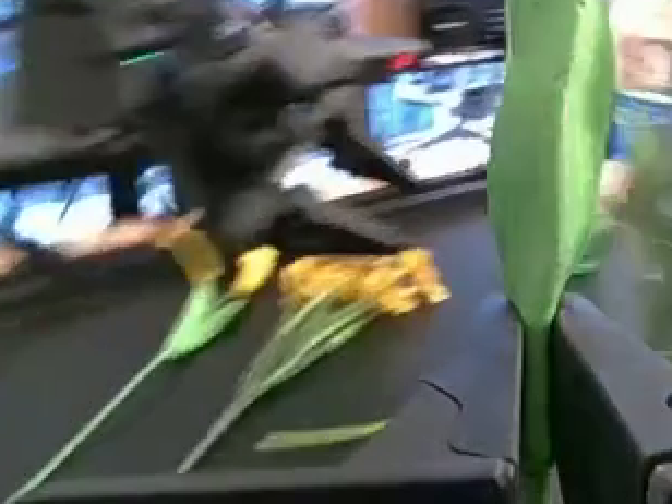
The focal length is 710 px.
> hey which is further back, the surface at (12, 166) or the surface at (75, 304)
The surface at (12, 166)
> hey which is further back, the surface at (173, 110) or the surface at (459, 33)
The surface at (459, 33)
> hey which is further back, the surface at (465, 22) or the surface at (206, 116)
The surface at (465, 22)
> The surface at (5, 300) is how far from the camera? Measure in mm. A rough figure will do. Don't use digits.
Six hundred forty-seven millimetres
